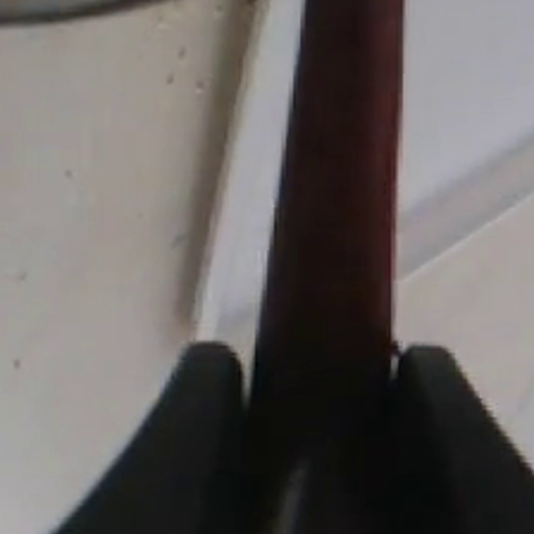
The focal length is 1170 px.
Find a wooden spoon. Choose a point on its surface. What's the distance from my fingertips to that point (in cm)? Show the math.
Where the fingertips would meet: pixel (316, 432), depth ≈ 12.0 cm
Wooden spoon: pixel (323, 361), depth ≈ 10.7 cm
Forward = object depth - fingertip depth = 10.7 - 12.0 = -1.3 cm
Right of the fingertips ≈ 0.1 cm
Down from the fingertips ≈ -1.0 cm
Distance = √(forward² + right² + down²) = √((-1.3)² + 0.1² + (-1.0)²) = 1.6 cm
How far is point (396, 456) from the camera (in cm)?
10.2
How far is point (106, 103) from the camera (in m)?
0.232
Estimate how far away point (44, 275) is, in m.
0.258
